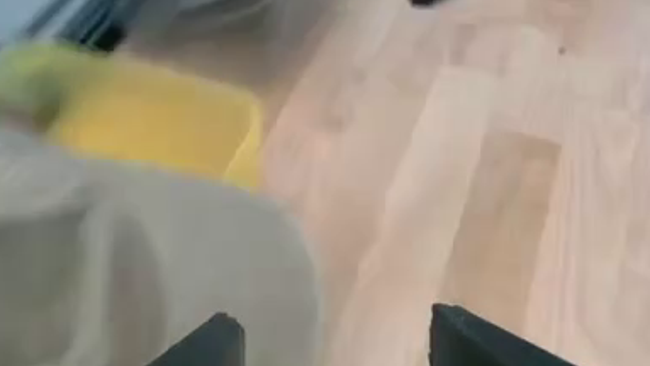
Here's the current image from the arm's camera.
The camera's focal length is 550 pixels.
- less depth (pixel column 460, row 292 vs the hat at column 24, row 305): The hat at column 24, row 305
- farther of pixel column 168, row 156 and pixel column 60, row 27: Pixel column 60, row 27
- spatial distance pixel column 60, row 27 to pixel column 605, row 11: 437 mm
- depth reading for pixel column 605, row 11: 465 mm
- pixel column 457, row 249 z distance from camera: 332 mm
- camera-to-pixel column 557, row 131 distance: 389 mm
